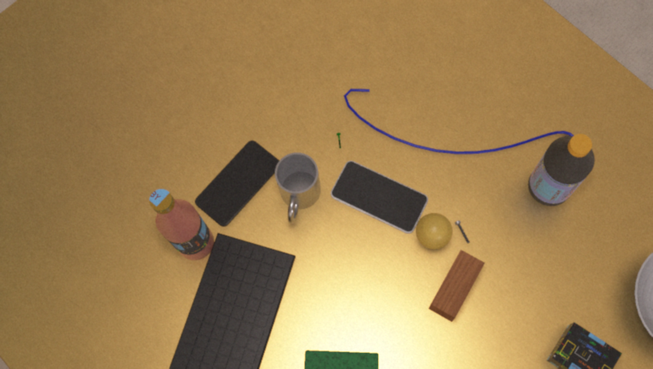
Find the distance between point column 355, row 191 and the camera. Use metres. Format: JSON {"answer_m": 1.25}
Taking depth into account, what's the distance between the ball @ column 433, row 231 and point column 568, row 182? Use metres. Format: JSON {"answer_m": 0.21}
what depth is the mug @ column 297, row 179 at
Use metres. Format: JSON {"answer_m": 1.27}
